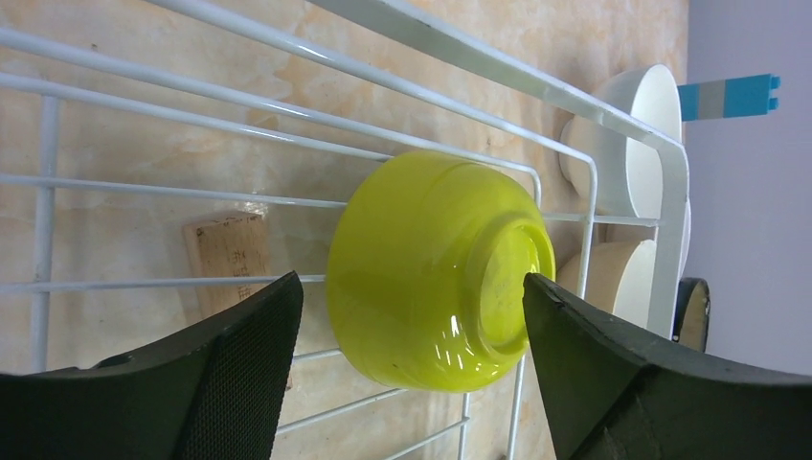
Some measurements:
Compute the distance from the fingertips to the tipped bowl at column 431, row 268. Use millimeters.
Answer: 18 mm, roughly.
